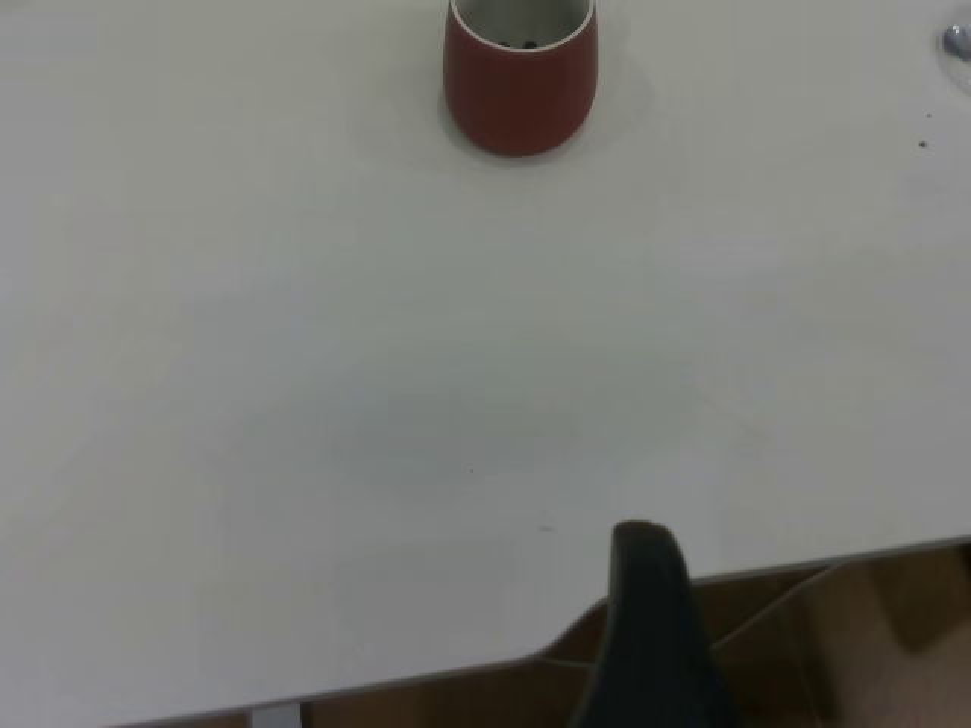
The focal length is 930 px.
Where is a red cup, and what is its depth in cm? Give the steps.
Location: (518, 70)
Endpoints: (443, 78), (597, 78)
Size in pixels = 597 - 443 = 154 px
Physical size ≈ 8.9 cm
Distance = focal length × physical size / size in pixels = 930 × 8.9 / 154 = 53.7 cm
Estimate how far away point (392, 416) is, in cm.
48.9
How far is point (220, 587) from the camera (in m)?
0.456
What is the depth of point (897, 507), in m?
0.467
